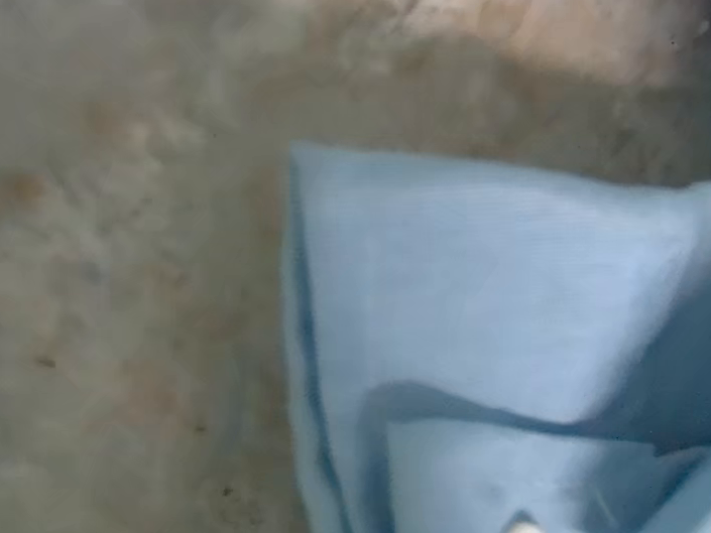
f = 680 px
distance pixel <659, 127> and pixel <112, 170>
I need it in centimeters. The distance is about 8.5 cm.
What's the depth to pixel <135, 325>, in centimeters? Depth: 8.7 cm.
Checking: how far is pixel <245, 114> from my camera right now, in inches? That's 3.7 in.
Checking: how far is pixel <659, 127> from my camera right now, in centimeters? Approximately 11.5 cm.
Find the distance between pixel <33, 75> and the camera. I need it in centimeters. Roughly 8.5 cm from the viewpoint.
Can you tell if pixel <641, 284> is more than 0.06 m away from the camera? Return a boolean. True
